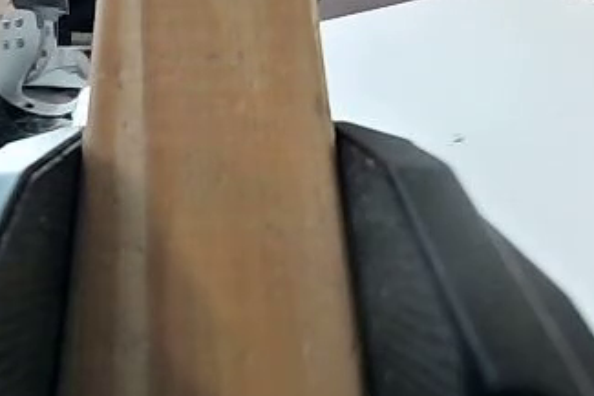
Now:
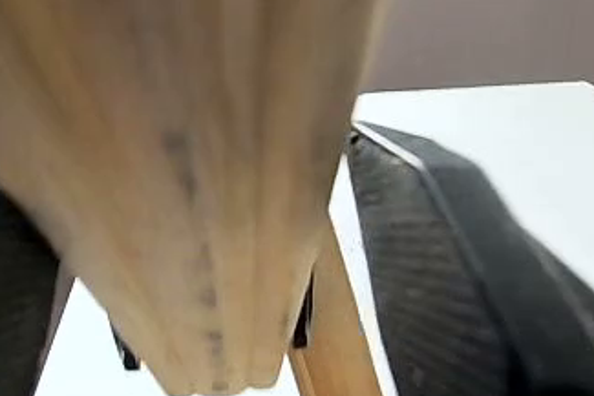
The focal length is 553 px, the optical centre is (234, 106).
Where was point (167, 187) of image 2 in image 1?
moved
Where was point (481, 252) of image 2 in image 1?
on the gripper
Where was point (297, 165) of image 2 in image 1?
moved
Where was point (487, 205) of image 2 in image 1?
on the gripper
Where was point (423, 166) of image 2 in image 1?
on the gripper
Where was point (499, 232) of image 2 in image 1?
on the gripper
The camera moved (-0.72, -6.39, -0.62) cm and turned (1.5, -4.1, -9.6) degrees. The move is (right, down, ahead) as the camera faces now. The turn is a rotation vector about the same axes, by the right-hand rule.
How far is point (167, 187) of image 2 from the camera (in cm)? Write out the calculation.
Same point in image 1: it moved, so can't triangulate
Depth by eye ≈ 6.5 cm
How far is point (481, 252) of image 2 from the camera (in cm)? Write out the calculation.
Same point in image 1: it moves with the camera, so can't triangulate
Depth by eye ≈ 6.0 cm
